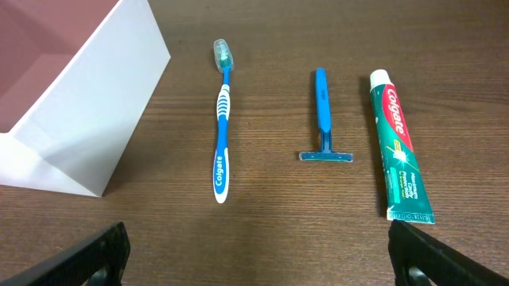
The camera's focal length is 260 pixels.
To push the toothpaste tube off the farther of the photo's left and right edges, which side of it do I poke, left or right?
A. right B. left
A. right
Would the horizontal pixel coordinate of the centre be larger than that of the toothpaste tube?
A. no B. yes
A. no
